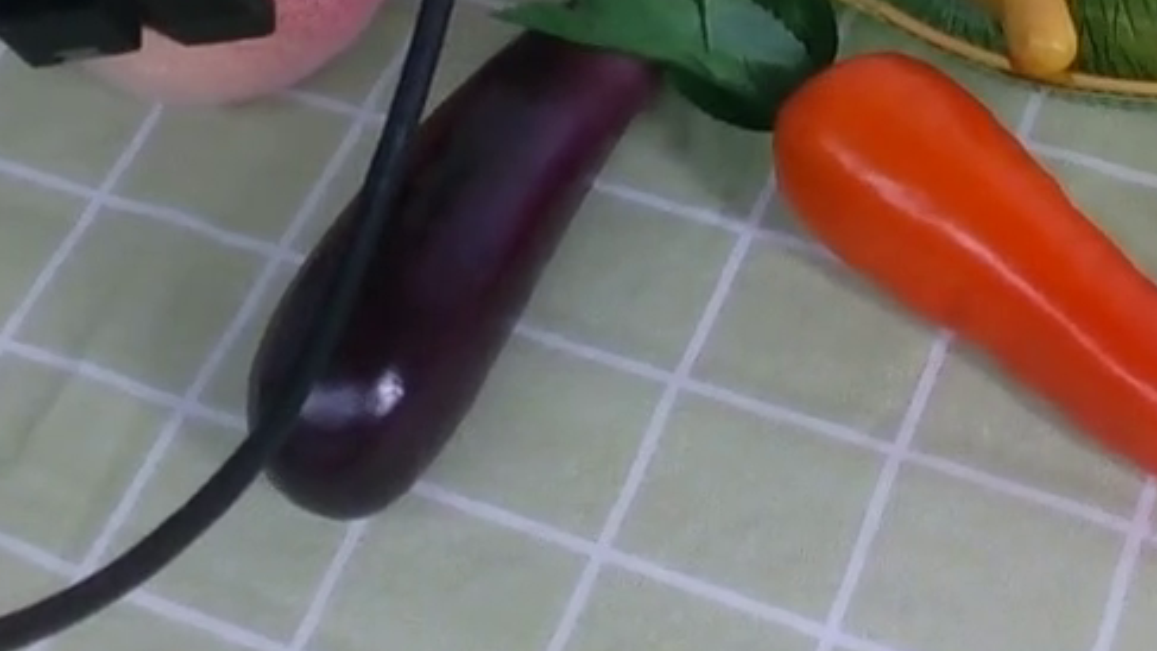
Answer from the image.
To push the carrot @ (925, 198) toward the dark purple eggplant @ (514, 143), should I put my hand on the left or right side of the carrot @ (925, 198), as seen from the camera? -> right
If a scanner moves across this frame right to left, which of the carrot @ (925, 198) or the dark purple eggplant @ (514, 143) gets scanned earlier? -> the carrot
